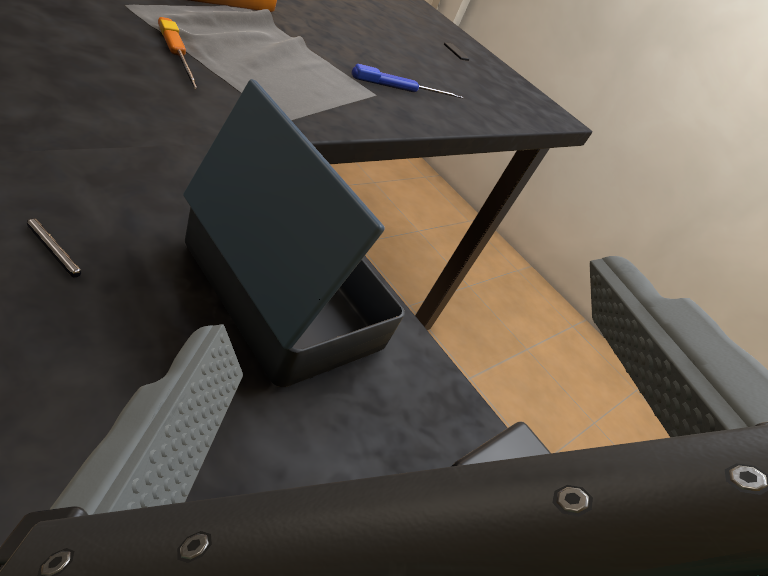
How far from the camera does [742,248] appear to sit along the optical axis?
160.1 centimetres

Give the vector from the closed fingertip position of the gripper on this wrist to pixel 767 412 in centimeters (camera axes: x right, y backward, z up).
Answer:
(5.7, 7.6, -1.1)

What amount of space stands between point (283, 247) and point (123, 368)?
0.144 meters

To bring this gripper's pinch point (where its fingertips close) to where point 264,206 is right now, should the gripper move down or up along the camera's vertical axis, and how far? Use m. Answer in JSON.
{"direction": "up", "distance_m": 0.070}

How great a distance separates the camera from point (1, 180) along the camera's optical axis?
0.462 meters

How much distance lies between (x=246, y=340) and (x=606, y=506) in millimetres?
393

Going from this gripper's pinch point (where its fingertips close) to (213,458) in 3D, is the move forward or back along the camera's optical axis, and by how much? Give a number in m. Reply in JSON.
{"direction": "forward", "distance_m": 0.197}

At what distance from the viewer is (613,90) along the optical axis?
1.779 metres

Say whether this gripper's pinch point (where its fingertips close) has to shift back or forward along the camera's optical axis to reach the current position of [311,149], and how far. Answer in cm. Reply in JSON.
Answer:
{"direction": "forward", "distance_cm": 20.4}

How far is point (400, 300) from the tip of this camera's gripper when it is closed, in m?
0.383

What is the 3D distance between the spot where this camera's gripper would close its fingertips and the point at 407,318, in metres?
0.369

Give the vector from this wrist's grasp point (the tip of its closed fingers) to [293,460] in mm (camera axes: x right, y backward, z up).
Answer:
(-71, -217, -113)

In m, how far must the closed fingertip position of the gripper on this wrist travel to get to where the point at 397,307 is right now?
0.301

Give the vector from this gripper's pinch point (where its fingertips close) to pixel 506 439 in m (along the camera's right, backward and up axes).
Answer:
(0.078, -0.205, -0.095)

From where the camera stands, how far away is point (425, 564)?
6.3 centimetres

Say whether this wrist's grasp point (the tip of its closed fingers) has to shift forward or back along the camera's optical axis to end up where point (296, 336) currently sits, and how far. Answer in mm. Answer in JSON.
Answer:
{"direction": "forward", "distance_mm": 207}

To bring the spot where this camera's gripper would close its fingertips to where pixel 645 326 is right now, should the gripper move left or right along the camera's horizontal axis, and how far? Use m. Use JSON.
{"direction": "right", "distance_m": 0.052}

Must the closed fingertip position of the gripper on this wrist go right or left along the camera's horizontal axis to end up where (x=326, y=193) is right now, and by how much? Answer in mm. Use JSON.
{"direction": "left", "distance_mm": 45}

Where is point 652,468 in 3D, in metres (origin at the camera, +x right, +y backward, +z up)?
(0.034, -0.068, -0.023)

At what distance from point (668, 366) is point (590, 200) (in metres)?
1.962
